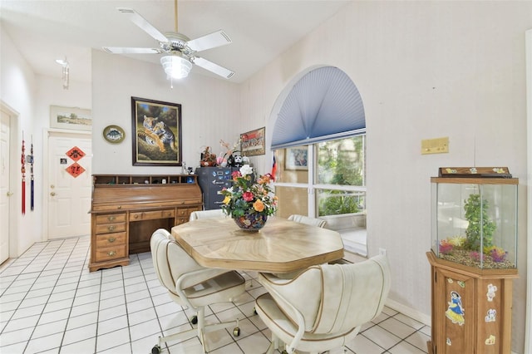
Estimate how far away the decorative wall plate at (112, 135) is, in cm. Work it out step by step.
Edge pixels: (102, 134), (125, 134)
Physical size ≈ 36.4 cm
Size in the image = 125 - 102 = 23 px
Focal length ≈ 230 px
Distance from the camera = focal length * physical size / size in the image = 230 * 36.4 / 23 = 364.0 cm
